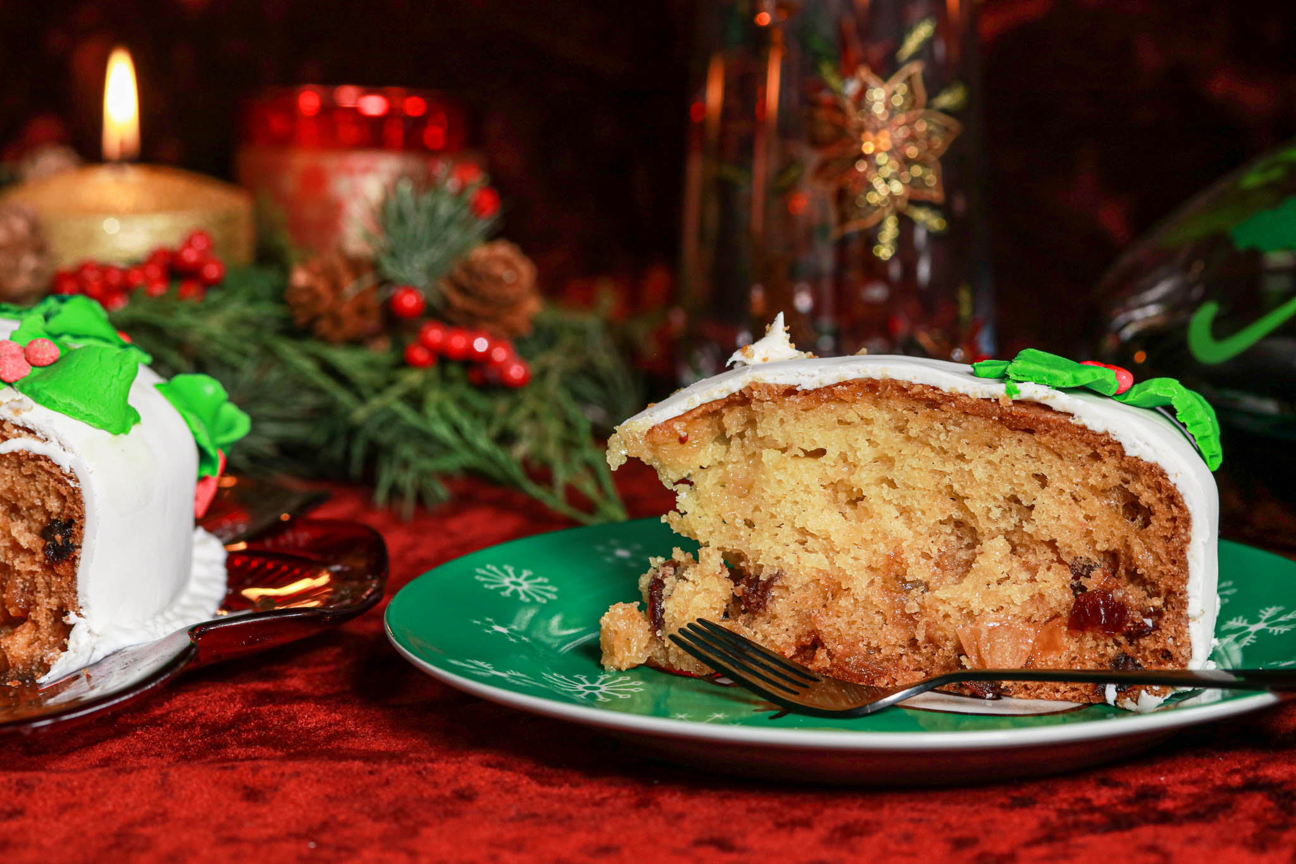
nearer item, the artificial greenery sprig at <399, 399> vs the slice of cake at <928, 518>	The slice of cake
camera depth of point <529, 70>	0.702 m
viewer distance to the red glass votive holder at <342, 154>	0.597 m
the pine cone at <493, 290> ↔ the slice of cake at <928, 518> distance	0.185 m
